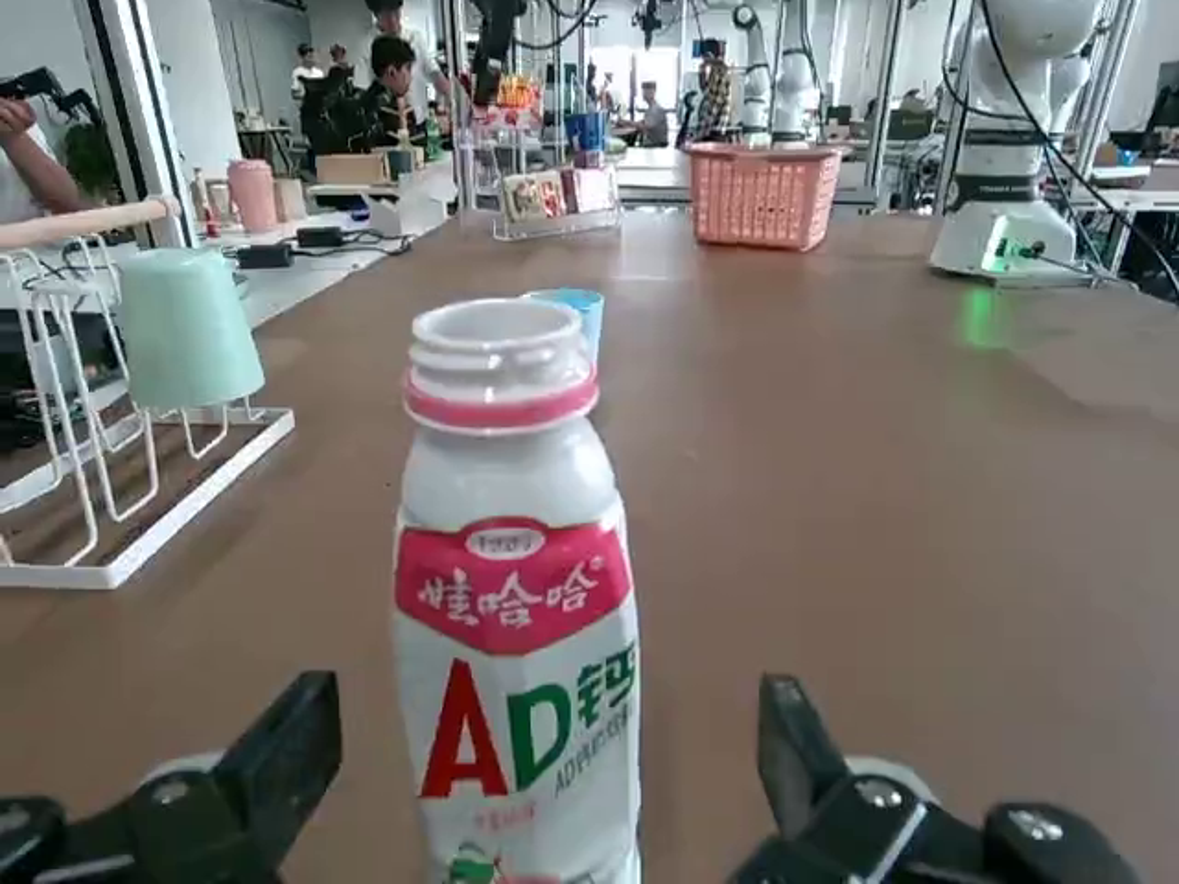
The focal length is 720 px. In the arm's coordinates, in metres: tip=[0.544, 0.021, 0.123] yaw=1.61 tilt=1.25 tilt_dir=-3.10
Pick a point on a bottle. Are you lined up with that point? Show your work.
Bottle: at (513, 590)
Going straight down, the gripper lands at: (555, 683)
Offset right in the image ≈ -0.006 m
Offset up in the image ≈ -0.004 m
Image right, in the arm's axes = (cos(yaw), sin(yaw)) = (cos(1.61), sin(1.61)) = (-0.039, 0.999)
Image up, in the arm's axes = (-sin(yaw), cos(yaw)) = (-0.999, -0.039)
Move = offset right × image right + offset up × image up = -0.006 × (-0.039, 0.999) + (-0.004) × (-0.999, -0.039) = (0.004, -0.006) m
New position = tip + move = (0.544, 0.021) + (0.004, -0.006) = (0.548, 0.015) m
Length of the move = √(0.004² + (-0.006)²) = 0.007 m
Lined up (within 0.02 m)? 0.007 < 0.02, so yes
